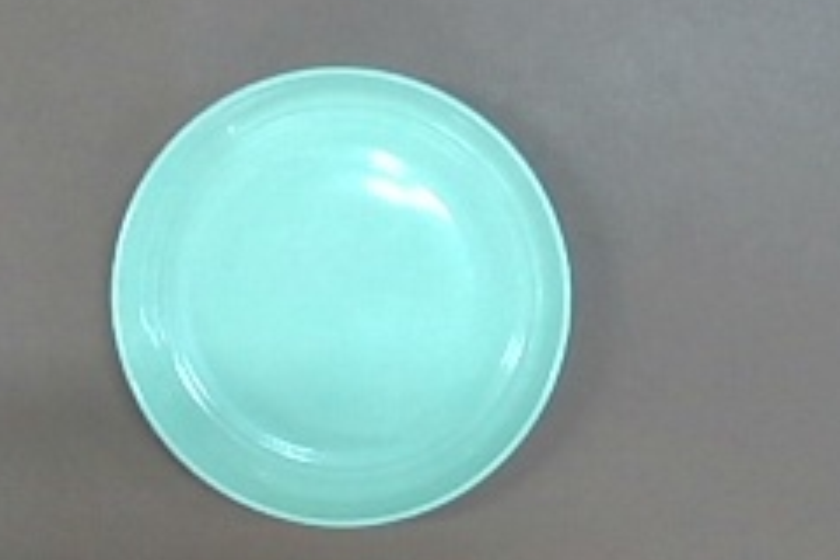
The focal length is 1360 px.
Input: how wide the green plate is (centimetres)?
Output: About 19.9 centimeters.
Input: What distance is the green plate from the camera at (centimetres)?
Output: About 60.5 centimeters.
